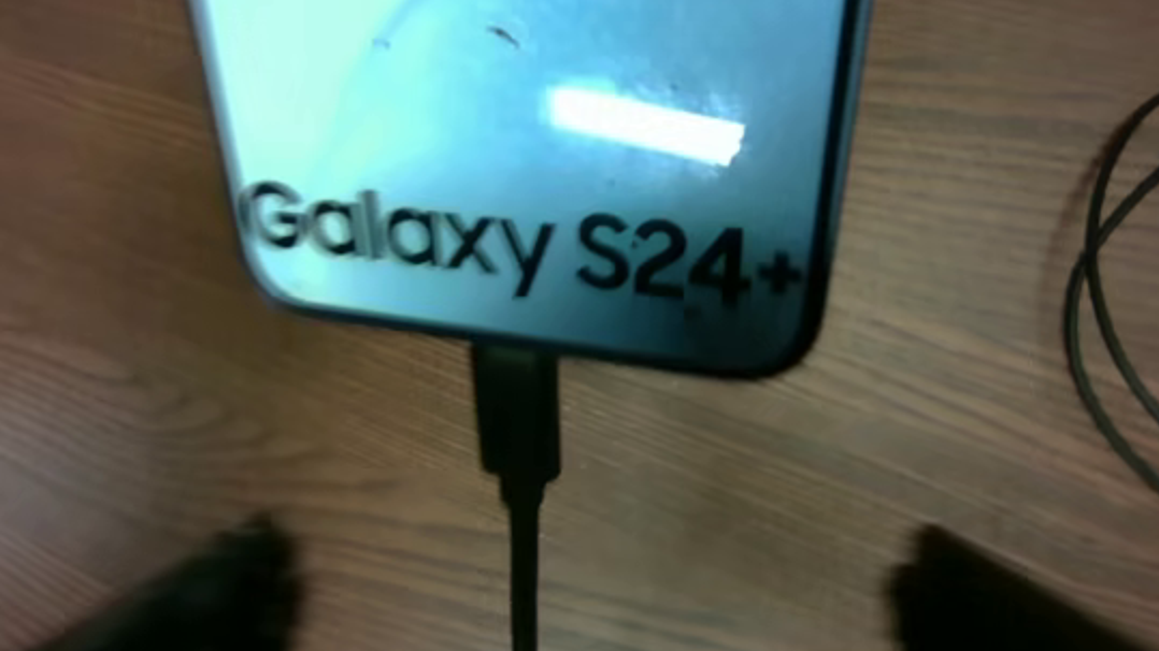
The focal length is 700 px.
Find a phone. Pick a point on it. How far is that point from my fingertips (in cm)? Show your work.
Where the fingertips would meet: pixel (606, 558), depth ~ 9.5 cm
Phone: pixel (536, 99), depth ~ 6.9 cm
Ahead = object depth - fingertip depth = 6.9 - 9.5 = -2.6 cm
Right of the fingertips ~ -0.7 cm
Down from the fingertips ~ -5.5 cm
Distance = sqrt(ahead**2 + right**2 + down**2) = sqrt((-2.6)**2 + (-0.7)**2 + (-5.5)**2) = 6.1 cm
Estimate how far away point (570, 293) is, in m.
0.076
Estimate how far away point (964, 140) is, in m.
0.324
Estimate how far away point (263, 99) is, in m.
0.075
